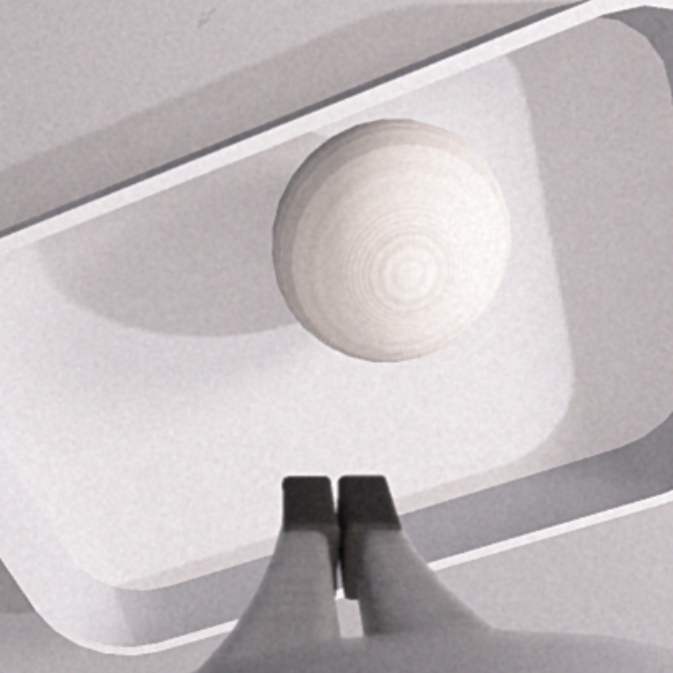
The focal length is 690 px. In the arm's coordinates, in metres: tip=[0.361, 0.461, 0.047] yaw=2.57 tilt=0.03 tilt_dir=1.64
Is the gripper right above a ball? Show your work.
Ball: pixel (390, 240)
Going straight down, the gripper lands at: (300, 325)
Offset right in the picture ≈ 0.016 m
Offset up in the picture ≈ 0.036 m
Picture right, in the arm's axes = (cos(yaw), sin(yaw)) = (cos(2.57), sin(2.57)) = (-0.841, 0.541)
Picture up, in the arm's axes = (-sin(yaw), cos(yaw)) = (-0.541, -0.841)
Move = offset right * picture right + offset up * picture up = 0.016 * (-0.841, 0.541) + 0.036 * (-0.541, -0.841) = (-0.033, -0.022) m
Target = tip + move = (0.361, 0.461) + (-0.033, -0.022) = (0.328, 0.439) m
Length of the move = sqrt((-0.033)^2 + (-0.022)^2) = 0.040 m
Lined up (within 0.02 m)? 0.040 >= 0.02, so no
